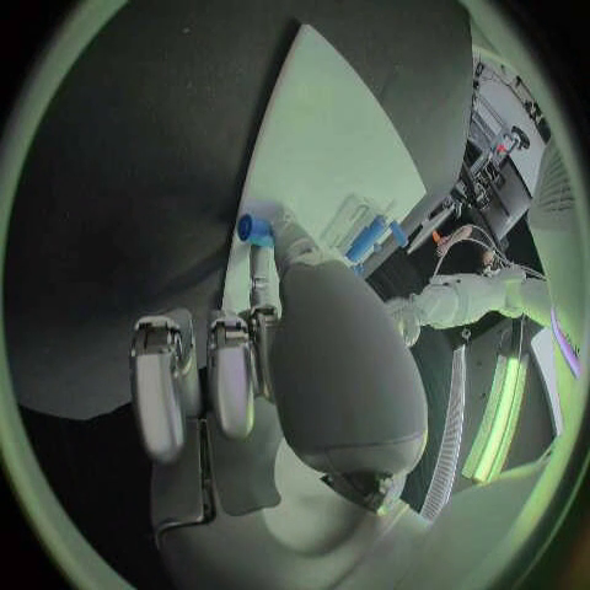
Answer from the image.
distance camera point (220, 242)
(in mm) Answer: Roughly 112 millimeters.
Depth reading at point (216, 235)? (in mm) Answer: The camera is 105 millimeters from point (216, 235).
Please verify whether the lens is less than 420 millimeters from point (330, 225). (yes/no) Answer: yes
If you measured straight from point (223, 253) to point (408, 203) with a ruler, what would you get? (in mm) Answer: Close to 328 millimeters.
